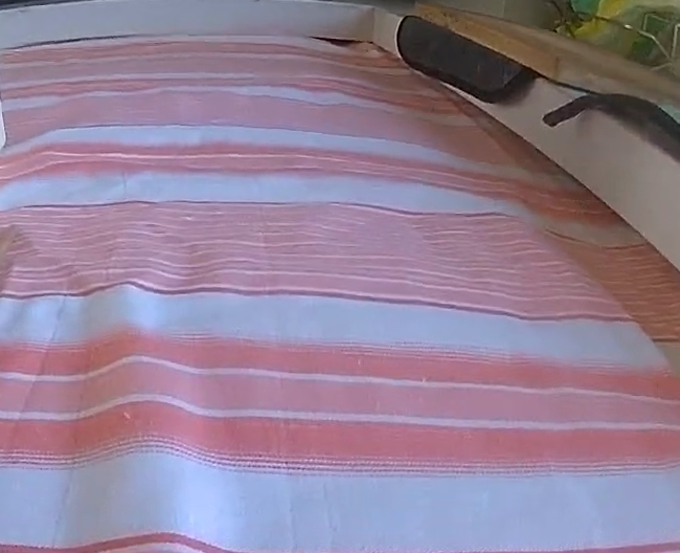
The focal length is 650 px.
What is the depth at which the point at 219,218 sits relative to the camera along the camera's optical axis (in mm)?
275

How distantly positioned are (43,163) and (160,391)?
209 millimetres

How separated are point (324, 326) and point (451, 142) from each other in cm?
26.0

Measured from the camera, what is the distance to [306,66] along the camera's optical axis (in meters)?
0.602

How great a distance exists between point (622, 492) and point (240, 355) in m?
0.122

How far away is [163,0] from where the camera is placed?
0.699 m

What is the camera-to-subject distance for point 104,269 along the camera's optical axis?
0.227 meters

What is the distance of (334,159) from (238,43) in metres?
0.391

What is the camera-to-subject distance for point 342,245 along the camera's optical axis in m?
0.266

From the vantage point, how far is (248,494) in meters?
0.145

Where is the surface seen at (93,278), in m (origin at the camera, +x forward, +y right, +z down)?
(0.223, -0.088, -0.001)

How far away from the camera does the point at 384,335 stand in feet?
0.701

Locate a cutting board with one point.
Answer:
(539,45)

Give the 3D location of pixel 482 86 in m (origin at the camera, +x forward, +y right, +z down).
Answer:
(0.479, 0.115, -0.150)

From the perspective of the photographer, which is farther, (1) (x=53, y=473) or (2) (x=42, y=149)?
(2) (x=42, y=149)

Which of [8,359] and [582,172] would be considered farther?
[582,172]

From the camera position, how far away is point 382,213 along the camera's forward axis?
11.86 inches

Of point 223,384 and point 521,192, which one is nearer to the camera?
point 223,384
